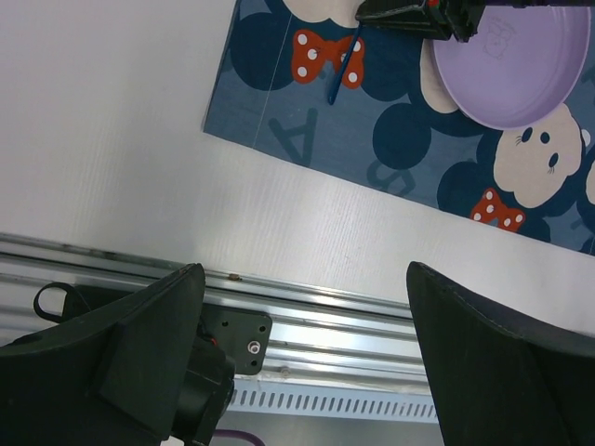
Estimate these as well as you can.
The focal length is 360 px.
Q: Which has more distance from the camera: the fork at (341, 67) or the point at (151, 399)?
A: the fork at (341, 67)
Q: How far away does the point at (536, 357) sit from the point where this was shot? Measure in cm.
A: 6 cm
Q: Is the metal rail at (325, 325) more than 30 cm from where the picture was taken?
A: yes
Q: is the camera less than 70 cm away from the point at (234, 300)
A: yes
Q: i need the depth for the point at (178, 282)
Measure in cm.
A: 12 cm
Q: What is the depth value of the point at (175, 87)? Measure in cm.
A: 33 cm
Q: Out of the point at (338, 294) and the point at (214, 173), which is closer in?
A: the point at (214, 173)
